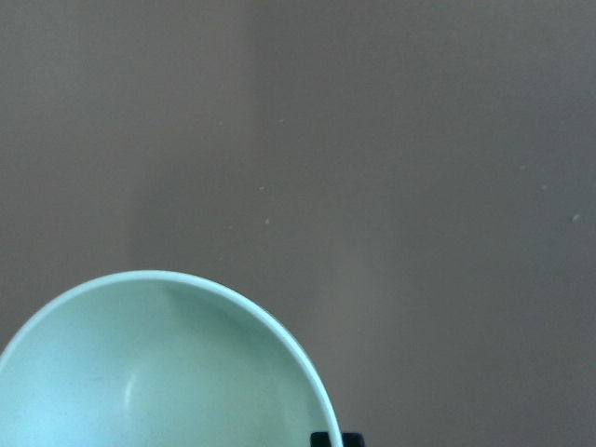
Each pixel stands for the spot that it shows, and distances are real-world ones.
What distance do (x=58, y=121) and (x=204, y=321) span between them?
237mm

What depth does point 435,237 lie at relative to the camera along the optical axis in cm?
24.4

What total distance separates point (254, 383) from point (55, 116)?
0.270m

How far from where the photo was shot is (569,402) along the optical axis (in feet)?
0.731

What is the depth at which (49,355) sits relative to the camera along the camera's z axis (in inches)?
6.91

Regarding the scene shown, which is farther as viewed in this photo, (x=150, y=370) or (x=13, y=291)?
(x=13, y=291)

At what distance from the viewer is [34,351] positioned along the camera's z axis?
0.572 ft

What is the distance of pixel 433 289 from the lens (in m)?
0.244

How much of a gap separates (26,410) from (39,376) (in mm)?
13

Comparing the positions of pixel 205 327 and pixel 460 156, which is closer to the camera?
pixel 205 327

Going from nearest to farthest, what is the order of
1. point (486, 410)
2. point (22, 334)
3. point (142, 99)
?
point (22, 334) → point (486, 410) → point (142, 99)

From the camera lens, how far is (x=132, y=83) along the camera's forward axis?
310mm

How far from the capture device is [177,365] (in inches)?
7.31

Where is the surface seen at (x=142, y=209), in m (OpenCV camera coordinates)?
(-0.113, -0.009, 0.309)

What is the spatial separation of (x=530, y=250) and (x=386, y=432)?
133 mm

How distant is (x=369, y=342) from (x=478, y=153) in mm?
125

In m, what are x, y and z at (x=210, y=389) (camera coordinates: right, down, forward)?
(-0.038, 0.073, 0.186)

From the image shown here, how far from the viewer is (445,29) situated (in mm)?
241

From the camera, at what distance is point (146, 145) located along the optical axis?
30.7cm

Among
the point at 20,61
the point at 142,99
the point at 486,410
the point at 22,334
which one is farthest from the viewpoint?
the point at 20,61

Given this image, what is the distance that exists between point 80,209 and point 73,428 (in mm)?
193

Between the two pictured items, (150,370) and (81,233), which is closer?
(150,370)

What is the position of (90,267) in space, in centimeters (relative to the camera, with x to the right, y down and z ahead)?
(-15.7, 3.4, 32.4)
